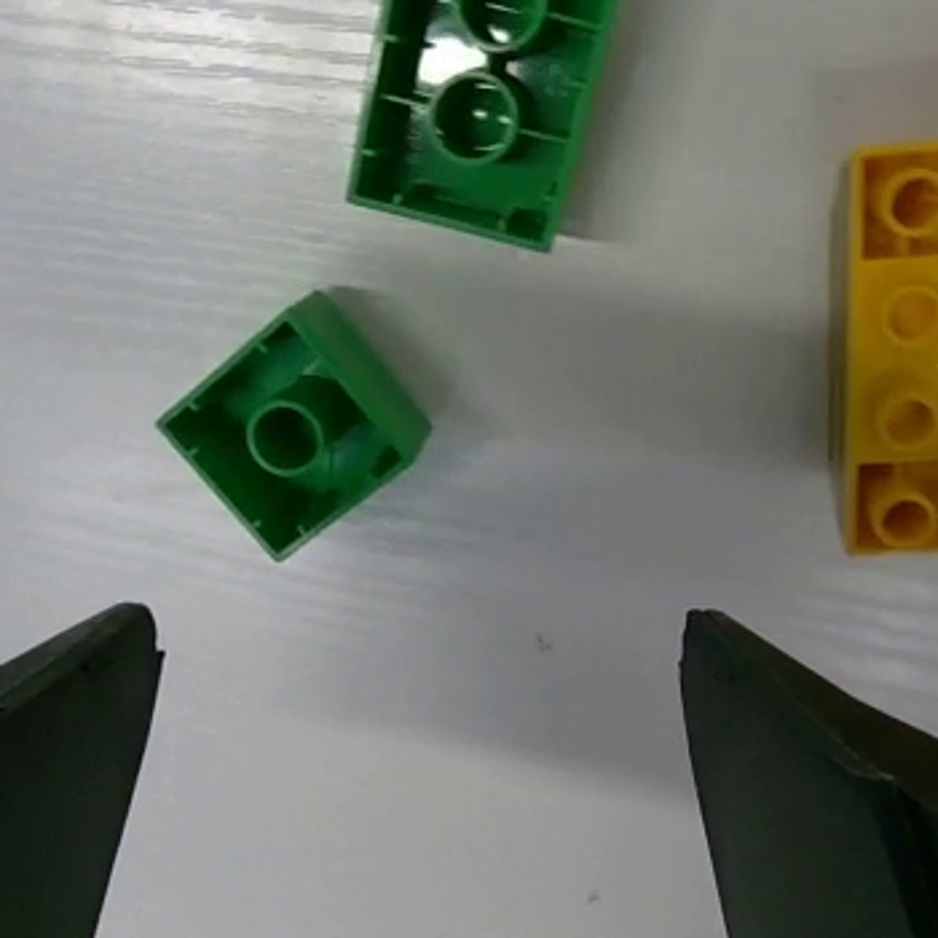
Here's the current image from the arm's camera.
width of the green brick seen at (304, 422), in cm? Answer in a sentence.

Side to side, the width of the green brick seen at (304, 422) is about 3.5 cm.

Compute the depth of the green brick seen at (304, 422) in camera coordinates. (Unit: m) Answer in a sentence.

The green brick seen at (304, 422) is at a depth of 0.181 m.

